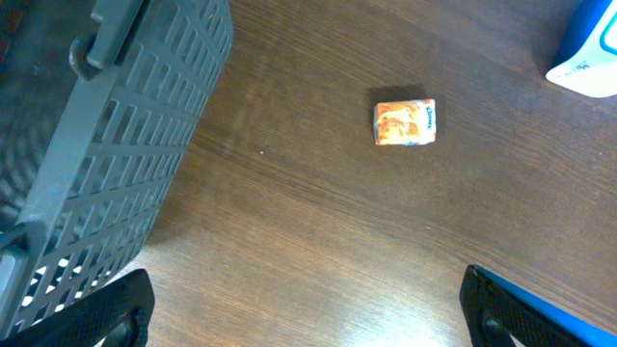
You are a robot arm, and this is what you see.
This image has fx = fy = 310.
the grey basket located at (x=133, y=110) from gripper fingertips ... 0.186 metres
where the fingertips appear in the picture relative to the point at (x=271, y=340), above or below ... above
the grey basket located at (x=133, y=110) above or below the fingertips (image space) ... above
